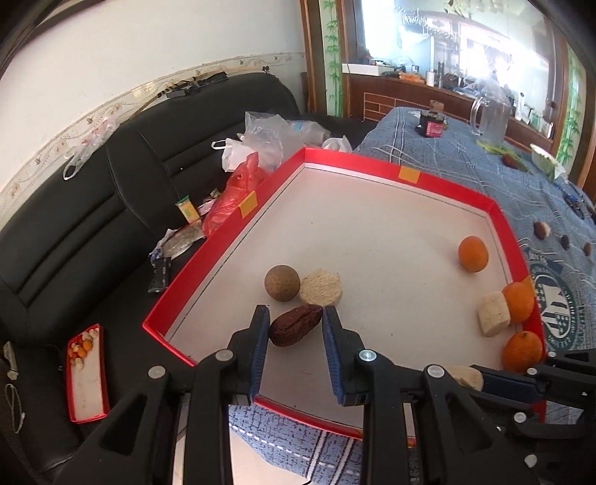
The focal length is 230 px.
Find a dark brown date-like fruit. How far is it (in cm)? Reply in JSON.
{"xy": [294, 330], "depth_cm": 10.9}
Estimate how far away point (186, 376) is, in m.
0.07
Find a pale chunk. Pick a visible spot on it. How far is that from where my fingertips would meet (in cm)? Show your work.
Where the fingertips would meet: pixel (295, 312), depth: about 13.1 cm
Pale chunk: pixel (321, 287), depth: about 13.1 cm
Forward = object depth - fingertip depth = 13.1 - 13.1 = 0.0 cm
Right of the fingertips: about 1.5 cm
Down from the fingertips: about -1.4 cm
Total distance = sqrt(forward^2 + right^2 + down^2) = sqrt(0.0^2 + 1.5^2 + (-1.4)^2) = 2.1 cm
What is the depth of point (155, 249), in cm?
68.6
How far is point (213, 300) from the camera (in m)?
0.14
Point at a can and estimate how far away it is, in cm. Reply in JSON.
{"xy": [432, 125], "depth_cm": 37.9}
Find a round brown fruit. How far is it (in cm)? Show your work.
Pixel: (282, 283)
Edge pixels: (278, 301), (285, 265)
Apparent size = sqrt((285 - 278)^2 + (301 - 265)^2) = 37 px
Physical size: about 2.2 cm
Distance from the camera = focal length * physical size / apparent size = 230 * 2.2 / 37 = 13.7 cm
